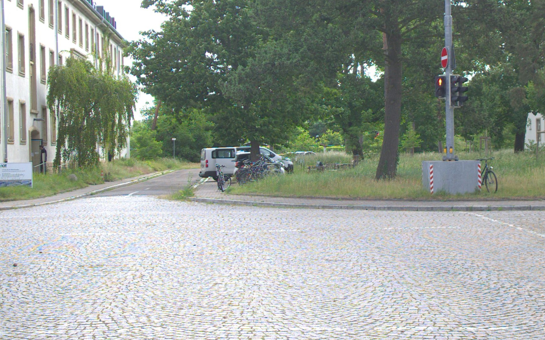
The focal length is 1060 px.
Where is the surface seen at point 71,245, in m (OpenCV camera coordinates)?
(-3.30, 1.23, 17.43)

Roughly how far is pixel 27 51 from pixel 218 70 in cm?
1121

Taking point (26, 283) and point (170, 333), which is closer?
point (170, 333)

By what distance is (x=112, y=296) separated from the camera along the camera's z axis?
1096 cm

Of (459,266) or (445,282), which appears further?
(459,266)

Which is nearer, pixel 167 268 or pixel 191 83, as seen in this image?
pixel 167 268

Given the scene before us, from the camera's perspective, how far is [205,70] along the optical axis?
49699 millimetres

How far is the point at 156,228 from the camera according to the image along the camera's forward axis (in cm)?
2055

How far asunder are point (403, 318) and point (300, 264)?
15.1ft

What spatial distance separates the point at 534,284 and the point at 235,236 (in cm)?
788

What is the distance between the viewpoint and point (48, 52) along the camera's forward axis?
59169mm

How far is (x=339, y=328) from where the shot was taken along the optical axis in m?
9.16

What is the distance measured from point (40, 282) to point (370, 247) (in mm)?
5869

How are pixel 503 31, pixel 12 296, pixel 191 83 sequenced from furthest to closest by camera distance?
pixel 191 83, pixel 503 31, pixel 12 296

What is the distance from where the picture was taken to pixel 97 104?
59.6 m

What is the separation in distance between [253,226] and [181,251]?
516 cm

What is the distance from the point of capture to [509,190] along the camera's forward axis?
2974 cm

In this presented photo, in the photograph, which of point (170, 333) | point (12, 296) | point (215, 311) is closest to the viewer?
point (170, 333)

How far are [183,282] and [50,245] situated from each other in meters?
6.13

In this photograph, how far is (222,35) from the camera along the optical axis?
4872 centimetres

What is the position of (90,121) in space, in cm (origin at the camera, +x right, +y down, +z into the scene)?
(-1044, -280, 6115)

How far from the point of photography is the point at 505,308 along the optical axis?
396 inches

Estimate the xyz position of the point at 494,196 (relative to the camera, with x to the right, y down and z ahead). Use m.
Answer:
(6.02, 0.72, 28.84)
